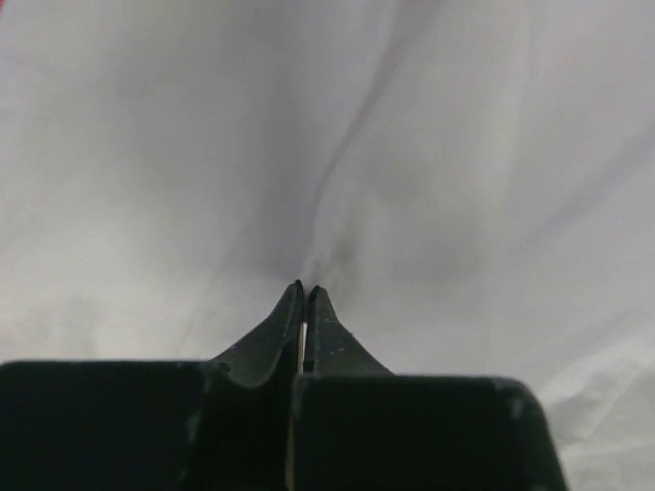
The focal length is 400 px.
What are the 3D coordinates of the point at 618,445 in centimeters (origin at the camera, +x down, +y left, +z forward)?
(12.7, -18.8, 25.5)

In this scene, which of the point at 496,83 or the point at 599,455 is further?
the point at 599,455

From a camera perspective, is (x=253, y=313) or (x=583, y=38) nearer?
(x=583, y=38)

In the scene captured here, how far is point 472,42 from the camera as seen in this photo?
124mm

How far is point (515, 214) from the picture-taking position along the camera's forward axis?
164 millimetres

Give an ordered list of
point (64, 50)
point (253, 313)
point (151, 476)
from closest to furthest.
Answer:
point (151, 476)
point (64, 50)
point (253, 313)

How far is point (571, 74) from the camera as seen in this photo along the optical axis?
0.136m

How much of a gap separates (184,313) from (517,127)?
144mm

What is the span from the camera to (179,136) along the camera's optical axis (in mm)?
122

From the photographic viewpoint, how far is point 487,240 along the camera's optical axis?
0.554ft

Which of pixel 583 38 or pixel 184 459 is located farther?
pixel 583 38

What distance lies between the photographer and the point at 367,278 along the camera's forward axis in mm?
168

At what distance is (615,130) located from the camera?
15.1 cm

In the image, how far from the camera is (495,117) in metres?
0.139

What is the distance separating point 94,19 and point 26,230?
71mm

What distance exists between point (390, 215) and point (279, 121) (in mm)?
55

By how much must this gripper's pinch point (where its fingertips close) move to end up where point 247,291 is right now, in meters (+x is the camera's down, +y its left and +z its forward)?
(-0.001, 0.025, 0.010)

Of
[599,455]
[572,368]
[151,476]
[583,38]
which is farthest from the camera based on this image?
[599,455]

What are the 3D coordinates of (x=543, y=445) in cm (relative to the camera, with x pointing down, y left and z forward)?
(1.5, -1.7, 3.1)

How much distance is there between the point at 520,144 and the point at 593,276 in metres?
0.092

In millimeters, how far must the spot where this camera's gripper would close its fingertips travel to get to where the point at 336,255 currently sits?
20

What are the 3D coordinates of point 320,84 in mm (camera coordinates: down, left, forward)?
(-50, 2, 122)

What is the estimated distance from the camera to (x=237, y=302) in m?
0.161

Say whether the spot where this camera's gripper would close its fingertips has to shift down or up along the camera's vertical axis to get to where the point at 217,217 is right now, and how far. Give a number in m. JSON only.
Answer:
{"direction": "up", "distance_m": 0.028}

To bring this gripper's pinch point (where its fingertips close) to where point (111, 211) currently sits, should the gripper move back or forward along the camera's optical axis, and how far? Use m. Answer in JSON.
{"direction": "back", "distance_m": 0.018}

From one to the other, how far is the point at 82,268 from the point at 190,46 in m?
0.085

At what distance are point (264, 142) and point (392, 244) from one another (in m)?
0.065
